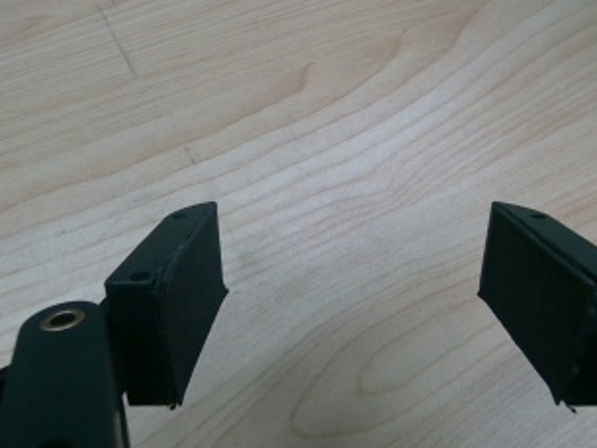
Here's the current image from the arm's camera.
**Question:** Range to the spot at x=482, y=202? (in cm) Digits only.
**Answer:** 15.3

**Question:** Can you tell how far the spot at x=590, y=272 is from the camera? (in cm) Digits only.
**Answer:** 6.9

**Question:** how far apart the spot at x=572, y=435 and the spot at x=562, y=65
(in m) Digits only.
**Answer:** 0.162

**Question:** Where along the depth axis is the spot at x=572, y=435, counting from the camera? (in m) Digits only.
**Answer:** 0.114

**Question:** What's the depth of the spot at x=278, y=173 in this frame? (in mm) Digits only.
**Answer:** 161

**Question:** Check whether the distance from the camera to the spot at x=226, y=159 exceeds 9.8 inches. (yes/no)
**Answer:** no

